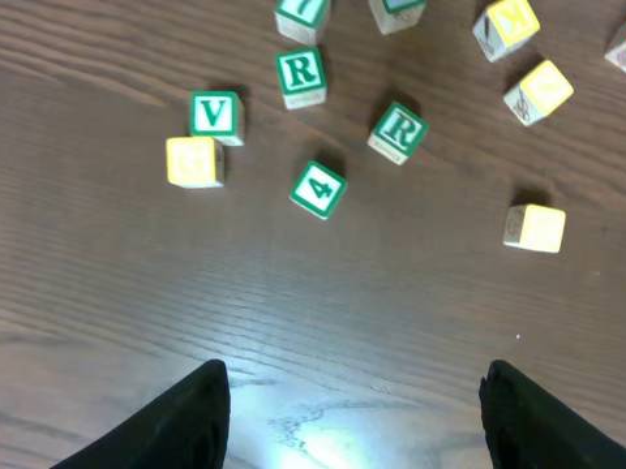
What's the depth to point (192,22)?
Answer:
The depth of point (192,22) is 321 millimetres.
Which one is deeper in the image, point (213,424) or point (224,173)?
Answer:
In this photo, of point (224,173) and point (213,424), the more distant one is point (224,173).
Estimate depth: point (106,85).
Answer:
From where the picture was taken, point (106,85) is about 322 millimetres away.
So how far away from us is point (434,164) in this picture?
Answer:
The distance between the camera and point (434,164) comes out to 317 millimetres.
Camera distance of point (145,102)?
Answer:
The distance from the camera to point (145,102) is 321 millimetres.
